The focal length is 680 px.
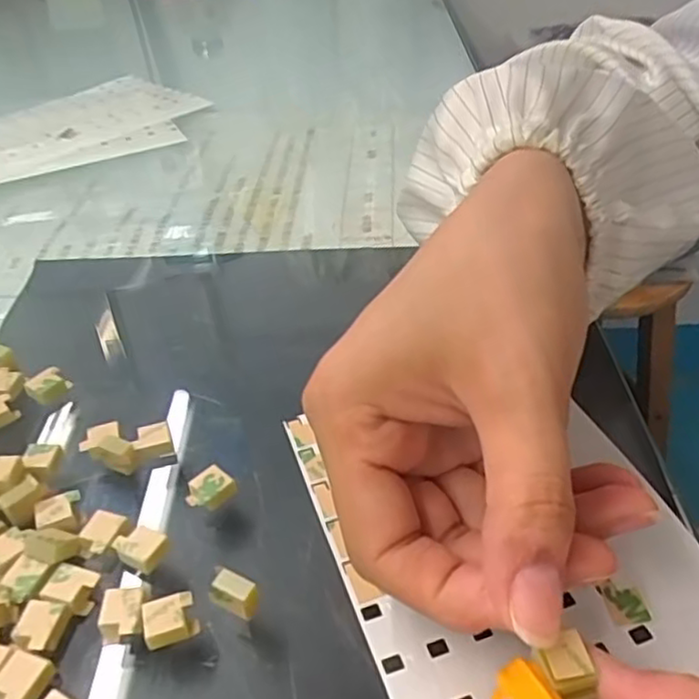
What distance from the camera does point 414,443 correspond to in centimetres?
16.7

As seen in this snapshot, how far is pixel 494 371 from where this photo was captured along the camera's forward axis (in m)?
0.155

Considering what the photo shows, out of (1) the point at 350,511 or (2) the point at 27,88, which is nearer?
(1) the point at 350,511

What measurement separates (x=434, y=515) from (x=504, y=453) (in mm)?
33

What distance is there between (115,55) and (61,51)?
5.8cm

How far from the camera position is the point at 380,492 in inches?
6.29

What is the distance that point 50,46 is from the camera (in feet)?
2.512

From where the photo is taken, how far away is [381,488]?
160mm

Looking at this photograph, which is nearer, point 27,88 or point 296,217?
point 296,217

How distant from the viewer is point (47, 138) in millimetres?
408

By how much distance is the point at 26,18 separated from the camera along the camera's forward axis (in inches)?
28.86

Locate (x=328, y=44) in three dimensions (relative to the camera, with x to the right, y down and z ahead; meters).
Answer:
(-0.027, -0.405, 0.903)

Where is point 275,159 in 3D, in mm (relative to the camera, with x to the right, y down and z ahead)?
(-43, -110, 394)

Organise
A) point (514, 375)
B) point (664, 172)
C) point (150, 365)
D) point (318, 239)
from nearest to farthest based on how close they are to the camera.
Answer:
point (514, 375), point (664, 172), point (318, 239), point (150, 365)

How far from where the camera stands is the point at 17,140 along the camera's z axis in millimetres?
406

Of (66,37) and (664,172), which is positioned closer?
(664,172)

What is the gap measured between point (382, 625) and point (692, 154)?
0.198 m

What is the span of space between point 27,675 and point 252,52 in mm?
837

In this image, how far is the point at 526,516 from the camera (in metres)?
0.142

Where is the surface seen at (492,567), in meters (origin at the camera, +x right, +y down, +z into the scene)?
(0.030, 0.046, 0.145)

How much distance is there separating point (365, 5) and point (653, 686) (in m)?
0.872

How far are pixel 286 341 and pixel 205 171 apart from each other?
2.620ft

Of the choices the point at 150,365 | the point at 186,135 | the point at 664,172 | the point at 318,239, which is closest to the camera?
the point at 664,172
